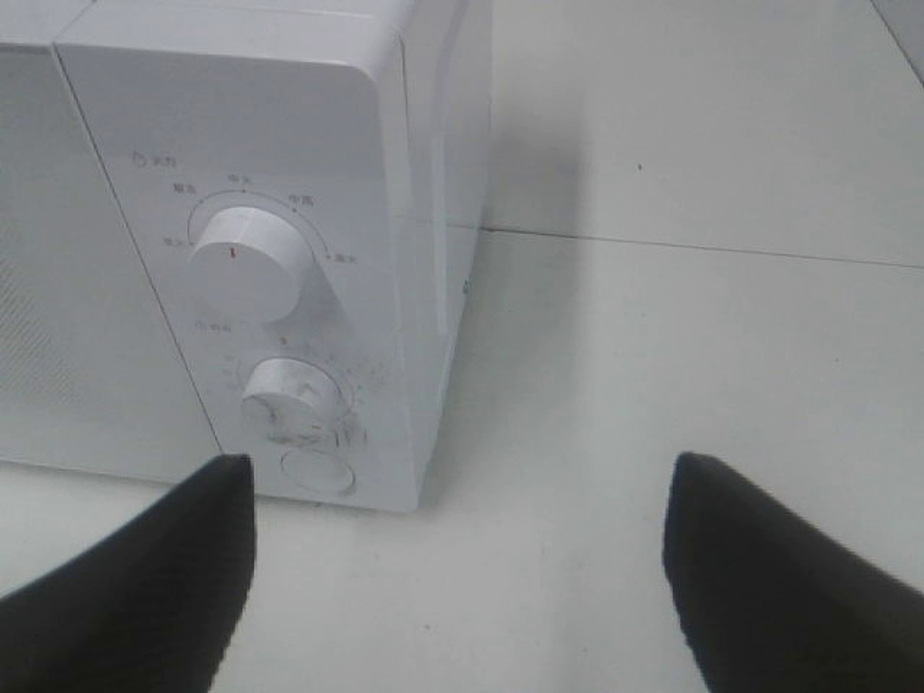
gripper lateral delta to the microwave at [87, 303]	left 14.3cm
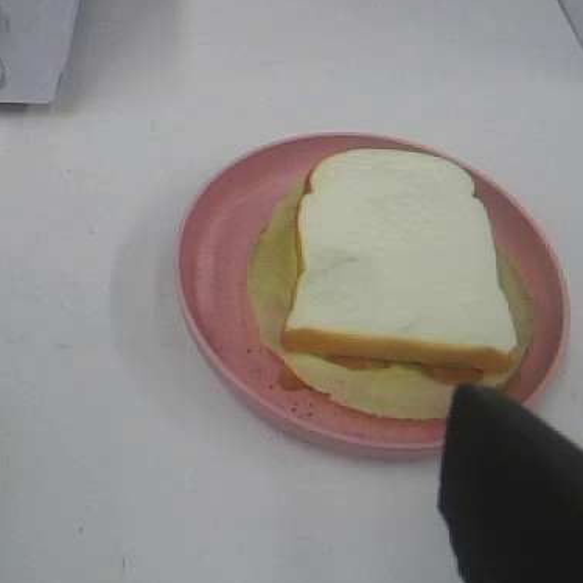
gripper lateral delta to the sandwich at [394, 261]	right 9.2cm
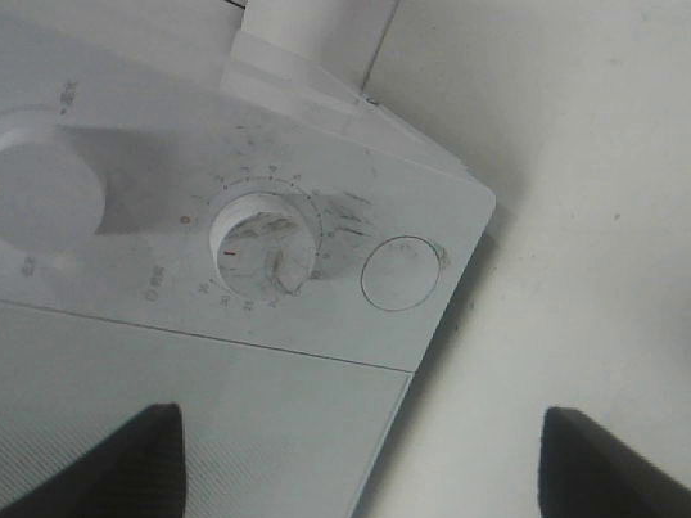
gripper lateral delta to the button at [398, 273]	right 1.8cm
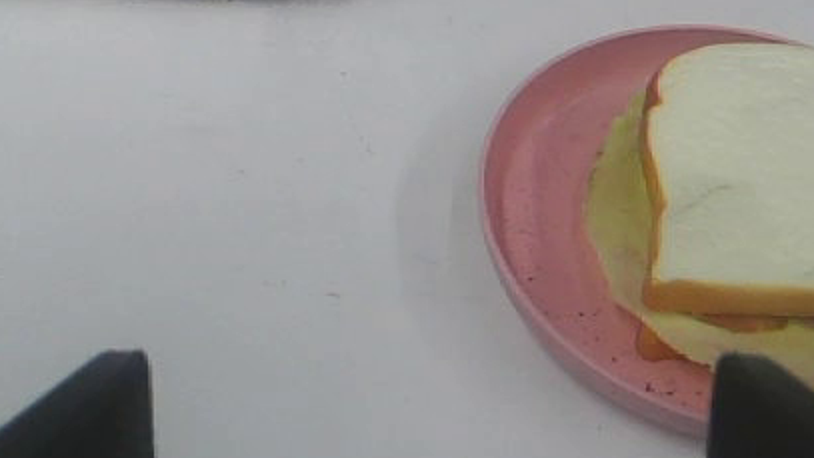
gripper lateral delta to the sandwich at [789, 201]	right 14.1cm
